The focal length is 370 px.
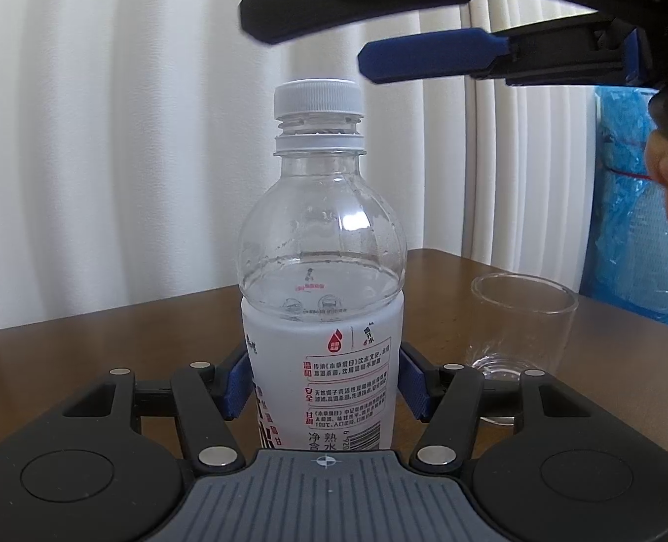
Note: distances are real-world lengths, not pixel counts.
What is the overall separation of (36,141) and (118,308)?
9.13 inches

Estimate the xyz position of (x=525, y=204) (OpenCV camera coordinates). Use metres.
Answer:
(0.460, -0.157, 0.790)

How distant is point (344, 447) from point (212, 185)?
42.0 cm

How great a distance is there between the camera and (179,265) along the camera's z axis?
45.1cm

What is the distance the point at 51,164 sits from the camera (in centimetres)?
31.7

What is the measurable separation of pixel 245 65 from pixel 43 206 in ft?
1.055

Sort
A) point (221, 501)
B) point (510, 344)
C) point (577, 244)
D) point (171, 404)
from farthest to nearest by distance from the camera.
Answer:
point (577, 244) → point (510, 344) → point (171, 404) → point (221, 501)

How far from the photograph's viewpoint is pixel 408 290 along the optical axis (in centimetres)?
44.8

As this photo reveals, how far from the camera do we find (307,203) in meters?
0.104

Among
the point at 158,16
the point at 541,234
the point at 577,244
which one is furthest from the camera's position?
the point at 577,244

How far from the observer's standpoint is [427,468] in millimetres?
59

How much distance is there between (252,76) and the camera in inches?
17.53

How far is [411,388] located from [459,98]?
0.669 metres

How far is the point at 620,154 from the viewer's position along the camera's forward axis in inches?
37.03

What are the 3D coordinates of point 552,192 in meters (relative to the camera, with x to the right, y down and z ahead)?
(0.604, -0.212, 0.870)

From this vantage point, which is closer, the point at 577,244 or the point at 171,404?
the point at 171,404

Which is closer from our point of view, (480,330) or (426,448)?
(426,448)

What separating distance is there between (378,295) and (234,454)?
0.205ft

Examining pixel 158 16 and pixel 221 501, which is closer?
pixel 221 501

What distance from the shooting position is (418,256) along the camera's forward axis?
1.971 feet

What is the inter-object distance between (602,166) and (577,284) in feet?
1.475

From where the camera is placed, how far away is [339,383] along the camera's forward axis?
0.109 metres

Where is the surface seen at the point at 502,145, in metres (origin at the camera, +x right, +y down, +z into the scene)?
(0.337, -0.249, 0.649)
